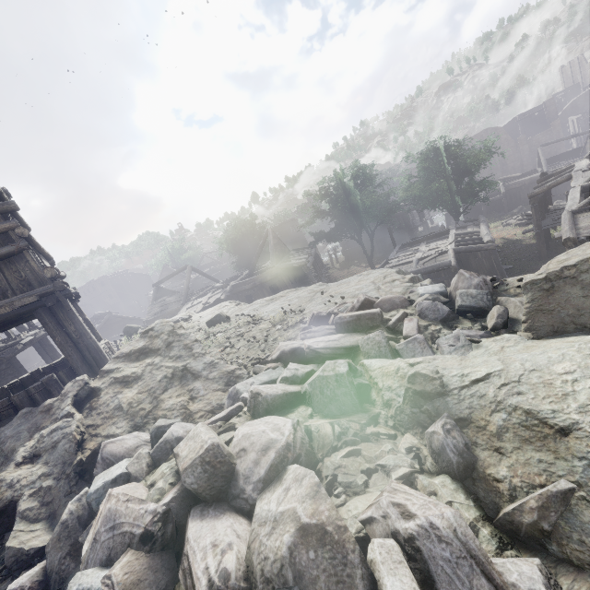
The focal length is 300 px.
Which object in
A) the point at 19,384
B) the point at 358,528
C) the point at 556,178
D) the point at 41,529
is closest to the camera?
the point at 358,528

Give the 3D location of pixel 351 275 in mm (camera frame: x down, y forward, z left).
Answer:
(-2524, 37562, -7219)

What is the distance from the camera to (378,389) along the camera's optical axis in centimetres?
287

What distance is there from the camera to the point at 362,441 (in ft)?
7.82

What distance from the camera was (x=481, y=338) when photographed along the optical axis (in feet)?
10.3

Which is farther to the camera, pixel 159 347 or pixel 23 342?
pixel 23 342

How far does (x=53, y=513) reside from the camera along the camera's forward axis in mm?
3400

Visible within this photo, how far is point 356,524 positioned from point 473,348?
2126mm

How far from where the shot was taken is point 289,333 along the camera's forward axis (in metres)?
6.34

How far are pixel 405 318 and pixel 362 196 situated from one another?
111 feet

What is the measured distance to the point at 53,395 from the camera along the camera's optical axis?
21.5ft

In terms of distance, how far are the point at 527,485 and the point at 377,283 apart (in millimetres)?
5512

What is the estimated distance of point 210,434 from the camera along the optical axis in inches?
94.8

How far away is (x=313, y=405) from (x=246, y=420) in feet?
2.23

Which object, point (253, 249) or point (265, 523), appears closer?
point (265, 523)

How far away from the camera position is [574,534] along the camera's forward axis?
1.47 meters

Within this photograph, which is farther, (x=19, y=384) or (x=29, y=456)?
(x=19, y=384)

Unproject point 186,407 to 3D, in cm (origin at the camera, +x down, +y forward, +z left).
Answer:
(148, 390, 143)

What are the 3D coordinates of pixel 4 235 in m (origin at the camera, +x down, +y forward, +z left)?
(-1.26, 6.27, 6.18)

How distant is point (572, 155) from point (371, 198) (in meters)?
30.5

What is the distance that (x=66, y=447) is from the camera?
12.5 feet

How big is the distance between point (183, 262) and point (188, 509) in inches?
2596

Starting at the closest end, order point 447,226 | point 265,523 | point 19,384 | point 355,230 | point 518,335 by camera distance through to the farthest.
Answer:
point 265,523, point 518,335, point 19,384, point 355,230, point 447,226
